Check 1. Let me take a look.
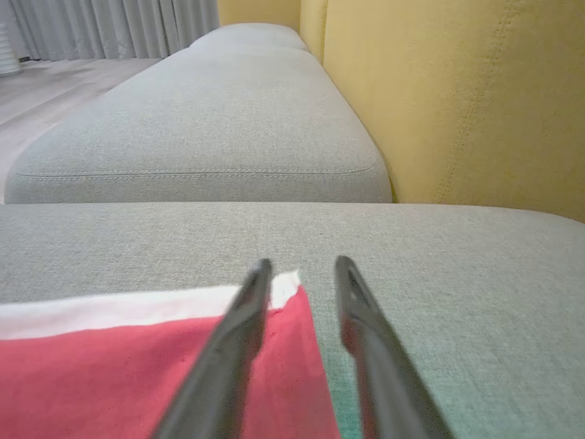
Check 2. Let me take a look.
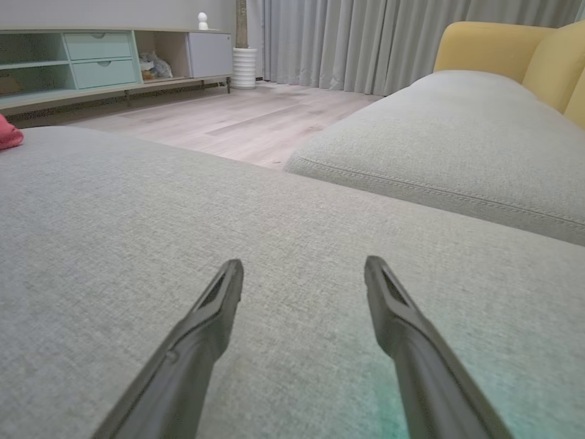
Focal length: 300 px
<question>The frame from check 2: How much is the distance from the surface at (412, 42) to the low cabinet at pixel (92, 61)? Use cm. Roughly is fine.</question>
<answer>distance from the surface at (412, 42) to the low cabinet at pixel (92, 61) is roughly 278 cm</answer>
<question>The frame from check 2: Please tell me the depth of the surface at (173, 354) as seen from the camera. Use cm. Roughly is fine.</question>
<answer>The distance from the camera to the surface at (173, 354) comes out to 7 cm.</answer>
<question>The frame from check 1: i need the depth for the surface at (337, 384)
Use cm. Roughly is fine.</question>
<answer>The depth at the surface at (337, 384) is 13 cm.</answer>
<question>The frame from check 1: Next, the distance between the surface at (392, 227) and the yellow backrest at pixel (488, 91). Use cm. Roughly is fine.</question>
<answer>From the surface at (392, 227) to the yellow backrest at pixel (488, 91) it is 21 cm.</answer>
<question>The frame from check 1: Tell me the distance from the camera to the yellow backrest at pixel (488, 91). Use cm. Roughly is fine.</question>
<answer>The z-distance from the camera to the yellow backrest at pixel (488, 91) is 32 cm.</answer>
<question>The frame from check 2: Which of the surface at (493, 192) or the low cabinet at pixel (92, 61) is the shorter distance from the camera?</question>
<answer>From the camera's viewpoint, the closer of the surface at (493, 192) and the low cabinet at pixel (92, 61) is the surface at (493, 192).</answer>
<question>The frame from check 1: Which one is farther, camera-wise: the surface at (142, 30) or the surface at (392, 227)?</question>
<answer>Of the two, the surface at (142, 30) and the surface at (392, 227), the farther is the surface at (142, 30).</answer>
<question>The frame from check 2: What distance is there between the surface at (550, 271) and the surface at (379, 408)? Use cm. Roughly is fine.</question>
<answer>The vector from the surface at (550, 271) to the surface at (379, 408) has a length of 14 cm.</answer>
